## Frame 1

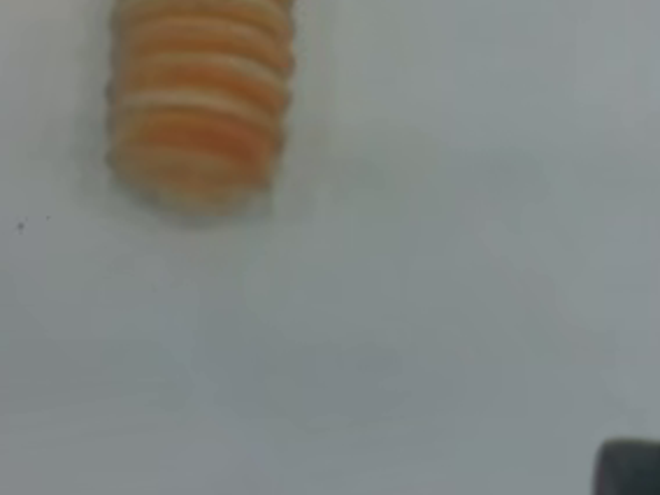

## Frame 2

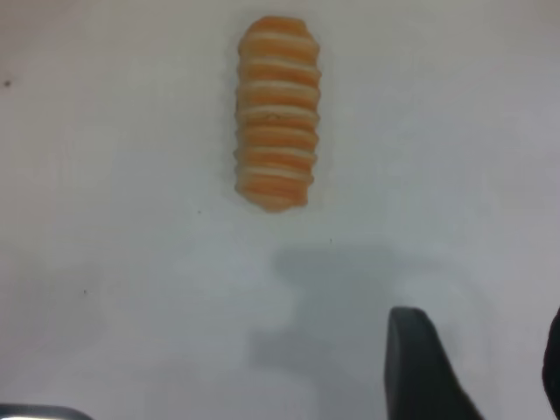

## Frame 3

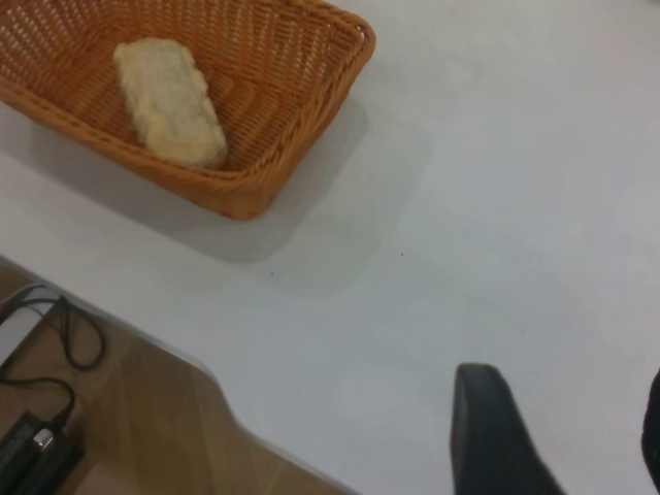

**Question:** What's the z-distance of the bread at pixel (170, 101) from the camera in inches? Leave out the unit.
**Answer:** 18.9

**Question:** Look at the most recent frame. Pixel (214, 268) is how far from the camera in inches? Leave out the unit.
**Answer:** 18.6

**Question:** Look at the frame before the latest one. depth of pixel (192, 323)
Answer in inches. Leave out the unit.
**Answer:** 16.0

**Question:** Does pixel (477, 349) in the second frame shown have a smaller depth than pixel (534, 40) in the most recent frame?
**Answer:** yes

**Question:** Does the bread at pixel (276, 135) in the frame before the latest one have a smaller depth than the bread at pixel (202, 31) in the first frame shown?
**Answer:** yes

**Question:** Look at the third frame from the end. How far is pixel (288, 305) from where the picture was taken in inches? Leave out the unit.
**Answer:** 18.4

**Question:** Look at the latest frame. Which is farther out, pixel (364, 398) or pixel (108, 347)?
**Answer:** pixel (108, 347)

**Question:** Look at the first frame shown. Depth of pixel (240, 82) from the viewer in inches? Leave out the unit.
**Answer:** 18.1

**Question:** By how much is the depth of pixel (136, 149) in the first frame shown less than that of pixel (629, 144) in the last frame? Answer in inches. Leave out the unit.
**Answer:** 4.0

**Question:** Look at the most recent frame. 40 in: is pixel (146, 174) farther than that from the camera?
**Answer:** no

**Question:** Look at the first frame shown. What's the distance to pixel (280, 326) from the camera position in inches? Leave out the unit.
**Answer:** 18.2

